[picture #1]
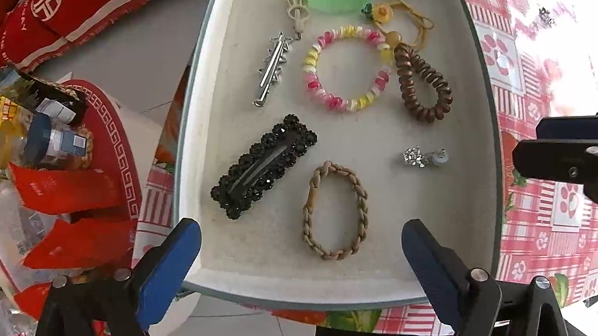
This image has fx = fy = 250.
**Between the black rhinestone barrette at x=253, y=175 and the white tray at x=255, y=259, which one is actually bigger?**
white tray

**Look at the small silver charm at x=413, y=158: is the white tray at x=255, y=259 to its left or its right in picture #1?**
left

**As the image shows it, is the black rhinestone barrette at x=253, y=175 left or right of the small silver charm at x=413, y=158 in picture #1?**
left

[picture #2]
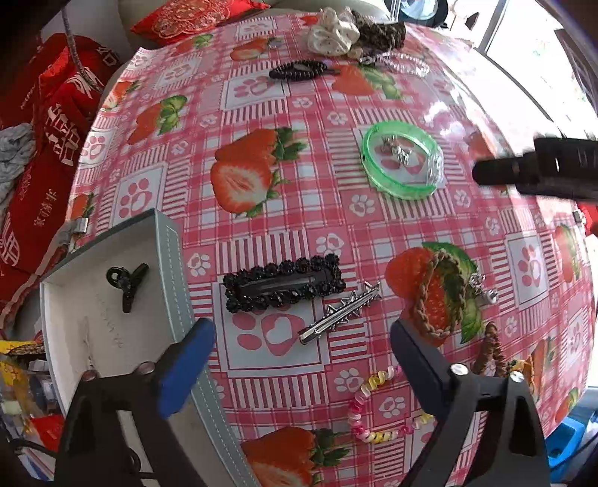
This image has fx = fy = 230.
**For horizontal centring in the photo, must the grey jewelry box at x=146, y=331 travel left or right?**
right

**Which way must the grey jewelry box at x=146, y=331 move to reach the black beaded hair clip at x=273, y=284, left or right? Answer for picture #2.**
right

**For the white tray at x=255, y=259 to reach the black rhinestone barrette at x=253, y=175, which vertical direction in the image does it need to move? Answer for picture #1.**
up

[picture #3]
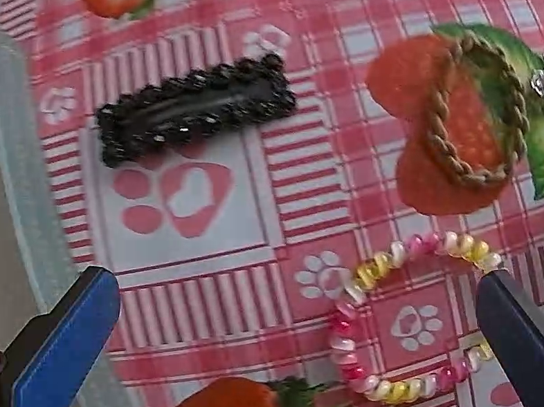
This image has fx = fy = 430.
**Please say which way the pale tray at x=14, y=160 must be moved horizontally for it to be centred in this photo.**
right

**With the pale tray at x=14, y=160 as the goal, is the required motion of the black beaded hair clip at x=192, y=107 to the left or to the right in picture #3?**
left

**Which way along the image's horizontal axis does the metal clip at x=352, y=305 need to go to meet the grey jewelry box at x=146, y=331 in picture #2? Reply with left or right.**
left

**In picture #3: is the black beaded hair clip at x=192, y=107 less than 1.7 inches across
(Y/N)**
Y.

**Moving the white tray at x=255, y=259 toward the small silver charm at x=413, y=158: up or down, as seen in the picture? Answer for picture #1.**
up

